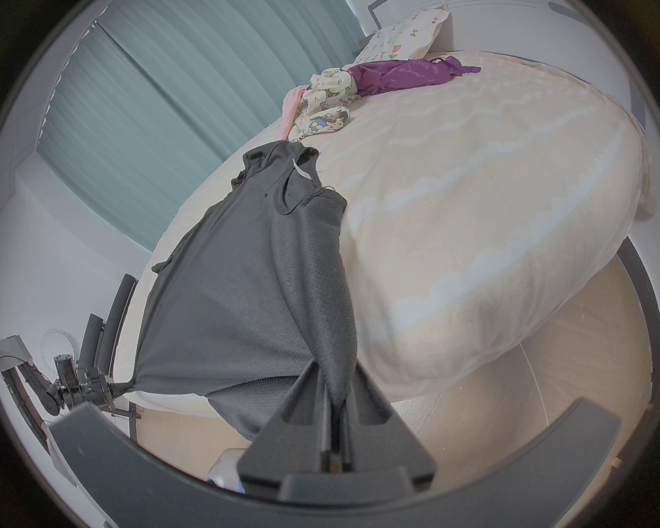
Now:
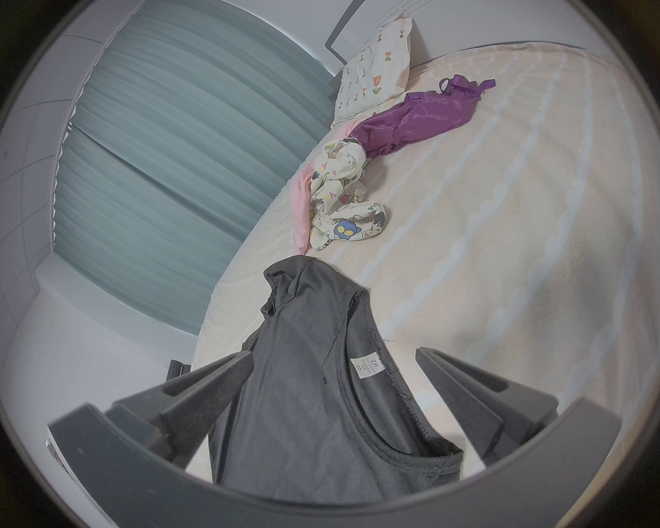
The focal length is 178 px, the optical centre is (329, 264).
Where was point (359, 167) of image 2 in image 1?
[343, 87]
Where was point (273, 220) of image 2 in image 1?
[261, 138]
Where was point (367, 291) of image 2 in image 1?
[317, 153]
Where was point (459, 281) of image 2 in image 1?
[378, 139]
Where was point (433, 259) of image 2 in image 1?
[367, 133]
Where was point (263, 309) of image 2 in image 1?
[234, 180]
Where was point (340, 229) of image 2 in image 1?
[314, 124]
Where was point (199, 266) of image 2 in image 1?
[175, 179]
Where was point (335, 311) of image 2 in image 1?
[291, 164]
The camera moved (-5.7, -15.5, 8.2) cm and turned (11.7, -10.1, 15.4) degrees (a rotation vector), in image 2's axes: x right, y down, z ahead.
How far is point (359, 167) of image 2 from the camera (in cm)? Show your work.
Match in image 1: (343, 87)
Lens distortion: too large to triangulate
Depth by eye ≈ 26.4 cm
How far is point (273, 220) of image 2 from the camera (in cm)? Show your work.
Match in image 1: (261, 138)
Lens distortion: too large to triangulate
Depth by eye ≈ 80.7 cm
